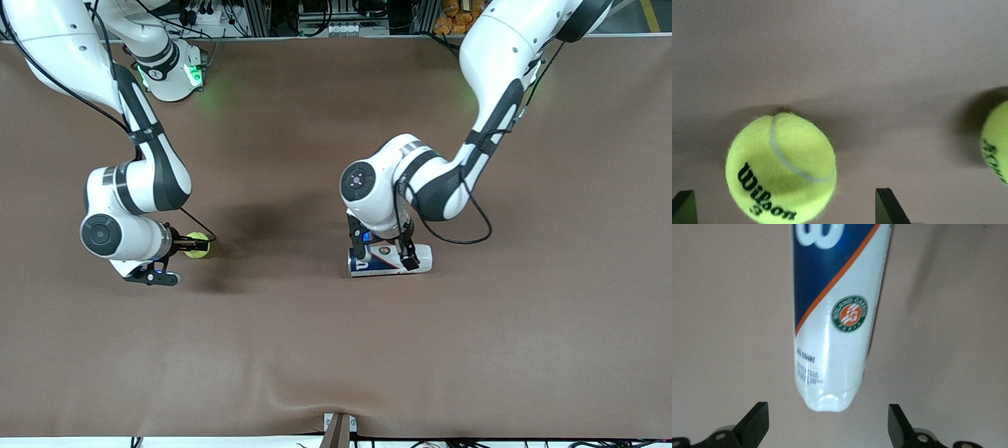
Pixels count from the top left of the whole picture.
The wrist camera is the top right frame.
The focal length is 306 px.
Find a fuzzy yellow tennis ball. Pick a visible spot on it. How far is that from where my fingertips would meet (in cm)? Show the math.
Where the fingertips would meet: pixel (786, 195), depth ≈ 16.4 cm
Fuzzy yellow tennis ball: pixel (782, 170), depth ≈ 16.1 cm
Forward = object depth - fingertip depth = 16.1 - 16.4 = -0.3 cm
Right of the fingertips ≈ -0.2 cm
Down from the fingertips ≈ -1.4 cm
Straight-line distance = √(forward² + right² + down²) = √((-0.3)² + (-0.2)² + (-1.4)²) = 1.4 cm
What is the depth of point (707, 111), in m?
0.209
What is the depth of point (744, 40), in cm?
19.2
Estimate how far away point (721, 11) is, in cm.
18.5
